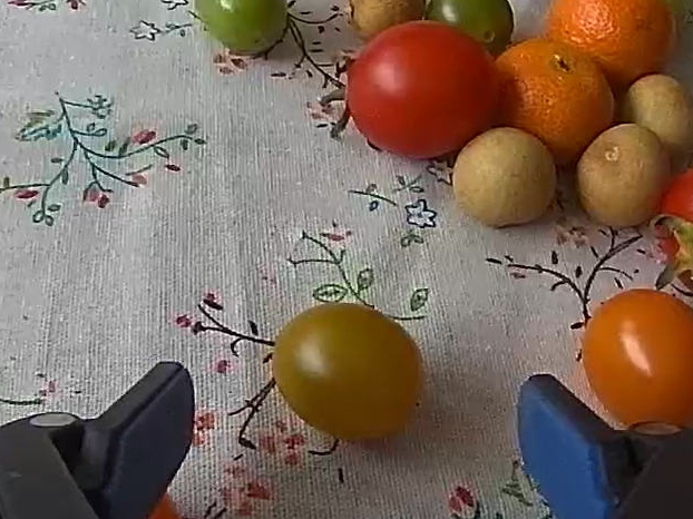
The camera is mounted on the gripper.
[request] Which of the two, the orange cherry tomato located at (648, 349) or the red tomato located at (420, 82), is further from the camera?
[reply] red tomato
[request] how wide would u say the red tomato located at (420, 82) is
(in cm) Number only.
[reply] 3.9
